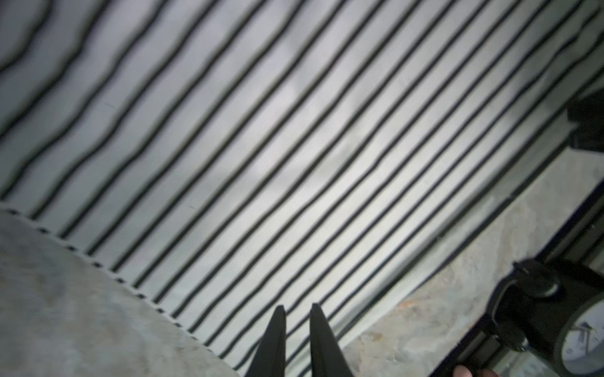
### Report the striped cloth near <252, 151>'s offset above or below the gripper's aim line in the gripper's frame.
4.5 centimeters up.

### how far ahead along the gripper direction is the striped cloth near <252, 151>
Roughly 8.8 centimeters.

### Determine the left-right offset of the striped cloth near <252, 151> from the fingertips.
3.1 centimeters left.

